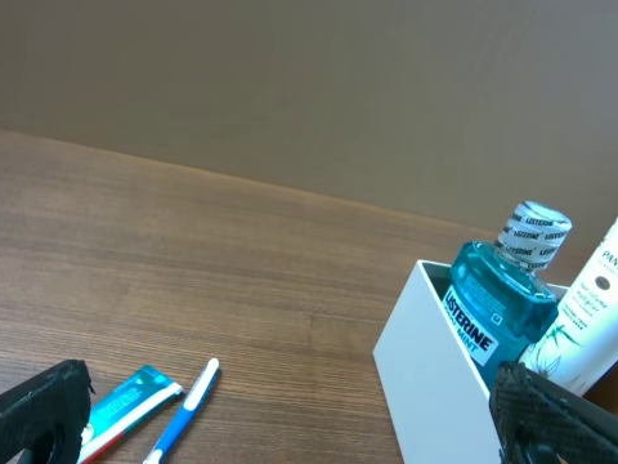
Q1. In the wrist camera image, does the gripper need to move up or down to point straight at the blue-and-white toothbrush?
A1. Down

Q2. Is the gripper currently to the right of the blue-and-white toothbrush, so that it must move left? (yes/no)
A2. Yes

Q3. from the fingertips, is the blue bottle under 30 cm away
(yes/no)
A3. Yes

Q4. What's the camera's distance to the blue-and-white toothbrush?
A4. Approximately 28.3 cm

